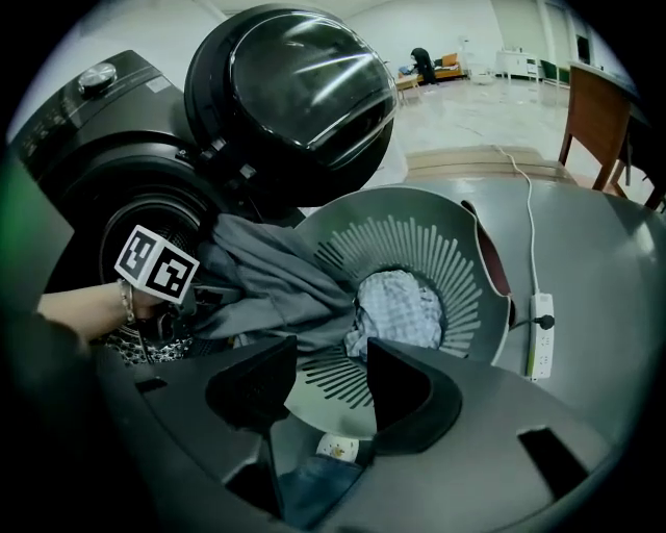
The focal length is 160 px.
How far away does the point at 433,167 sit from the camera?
70.6cm

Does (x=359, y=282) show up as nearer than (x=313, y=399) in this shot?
No

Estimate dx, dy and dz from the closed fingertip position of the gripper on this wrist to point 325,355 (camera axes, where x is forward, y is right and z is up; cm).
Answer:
(21.3, -1.1, -15.2)

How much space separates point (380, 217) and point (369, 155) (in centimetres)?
19.7

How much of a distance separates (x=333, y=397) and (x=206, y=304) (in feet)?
0.773

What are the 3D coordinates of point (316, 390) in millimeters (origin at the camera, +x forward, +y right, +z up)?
(197, -25, -192)

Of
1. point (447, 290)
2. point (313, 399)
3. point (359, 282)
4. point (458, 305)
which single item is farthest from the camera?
point (359, 282)

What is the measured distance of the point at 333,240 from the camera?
343 mm

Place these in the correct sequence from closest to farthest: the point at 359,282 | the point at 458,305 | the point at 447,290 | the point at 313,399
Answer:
the point at 313,399 → the point at 458,305 → the point at 447,290 → the point at 359,282

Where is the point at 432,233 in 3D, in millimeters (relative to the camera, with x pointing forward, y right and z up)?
(229, 161, 48)

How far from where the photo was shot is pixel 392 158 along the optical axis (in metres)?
0.711

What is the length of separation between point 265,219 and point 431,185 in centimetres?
62.7

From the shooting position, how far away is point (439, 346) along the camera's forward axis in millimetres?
282

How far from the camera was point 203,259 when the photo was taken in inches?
9.92

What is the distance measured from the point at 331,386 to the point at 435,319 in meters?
0.276

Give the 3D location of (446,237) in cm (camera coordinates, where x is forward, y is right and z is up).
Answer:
(20.4, 17.1, 3.8)

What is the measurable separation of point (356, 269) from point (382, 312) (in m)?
0.141

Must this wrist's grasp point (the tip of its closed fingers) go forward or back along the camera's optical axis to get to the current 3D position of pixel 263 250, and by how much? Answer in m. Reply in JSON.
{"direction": "forward", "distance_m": 0.148}

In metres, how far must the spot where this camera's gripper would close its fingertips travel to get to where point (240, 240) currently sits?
0.224

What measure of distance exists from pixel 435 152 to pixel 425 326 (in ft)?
3.663

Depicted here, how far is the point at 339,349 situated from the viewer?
0.376 m

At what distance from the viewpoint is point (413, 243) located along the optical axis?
0.956 feet

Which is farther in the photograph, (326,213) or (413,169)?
(413,169)

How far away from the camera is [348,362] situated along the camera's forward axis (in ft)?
1.125

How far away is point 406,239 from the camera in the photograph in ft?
0.982

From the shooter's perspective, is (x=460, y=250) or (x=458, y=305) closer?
(x=460, y=250)

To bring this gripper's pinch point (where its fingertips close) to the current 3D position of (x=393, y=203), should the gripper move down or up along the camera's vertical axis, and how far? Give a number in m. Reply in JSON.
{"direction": "up", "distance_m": 0.150}
